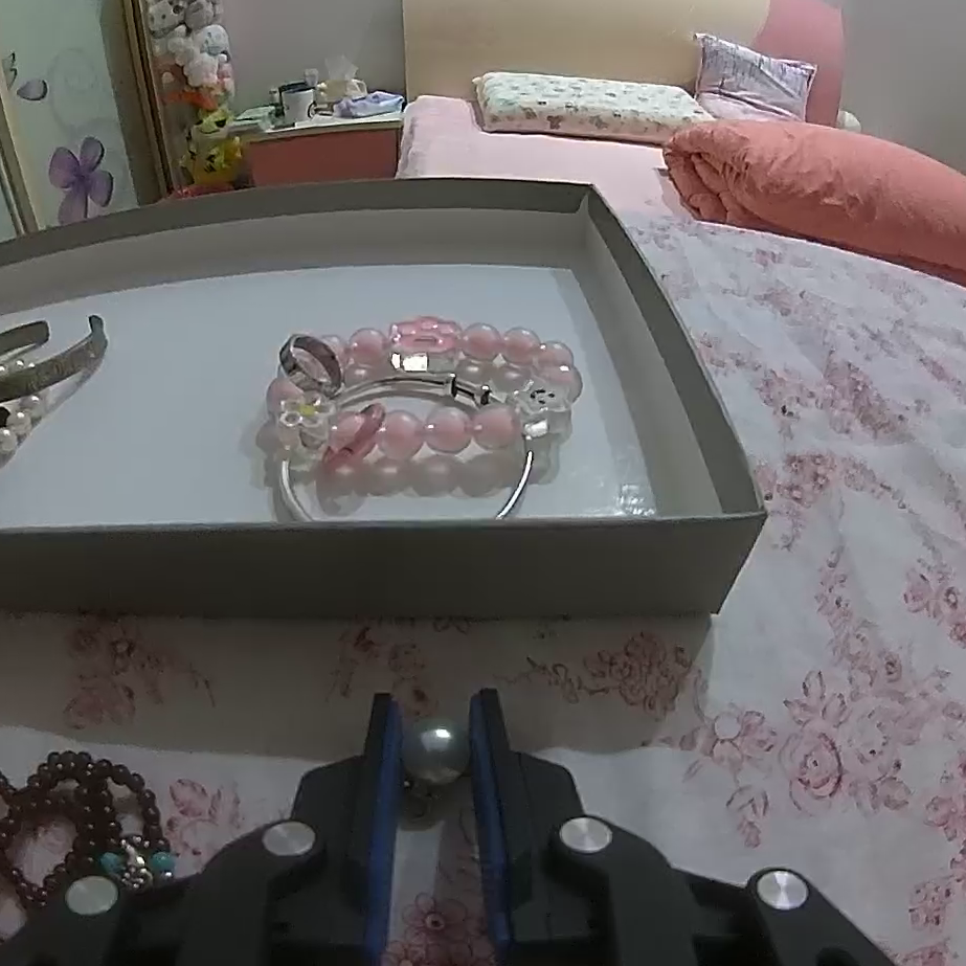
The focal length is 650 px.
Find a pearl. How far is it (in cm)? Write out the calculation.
Position in the image: (434, 749)
Edge pixels: (435, 718), (435, 786)
Size in the image = 786 − 718 = 68 px
Real size ≈ 1.3 cm
Depth = focal length × real size / size in the image = 650 × 1.3 / 68 = 12.4 cm
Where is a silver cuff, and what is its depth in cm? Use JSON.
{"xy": [80, 358], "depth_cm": 20.4}
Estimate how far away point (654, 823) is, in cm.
11.4
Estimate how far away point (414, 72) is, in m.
1.569
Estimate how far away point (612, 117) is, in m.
1.338
